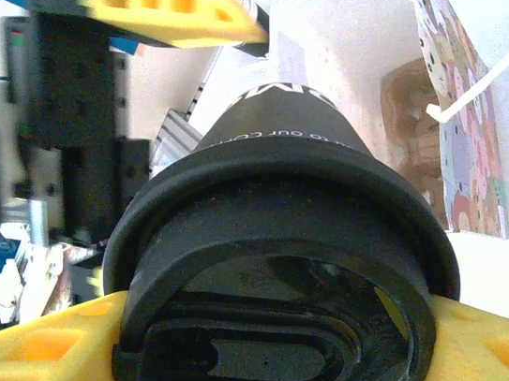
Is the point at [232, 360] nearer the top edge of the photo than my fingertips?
No.
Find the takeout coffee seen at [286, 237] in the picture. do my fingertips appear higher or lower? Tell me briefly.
The fingertips are lower in the picture.
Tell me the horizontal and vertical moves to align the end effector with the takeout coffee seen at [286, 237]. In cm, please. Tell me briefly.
I'd say 0.1 cm right and 3.6 cm up.
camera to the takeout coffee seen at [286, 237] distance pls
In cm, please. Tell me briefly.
Depth: 6.1 cm.
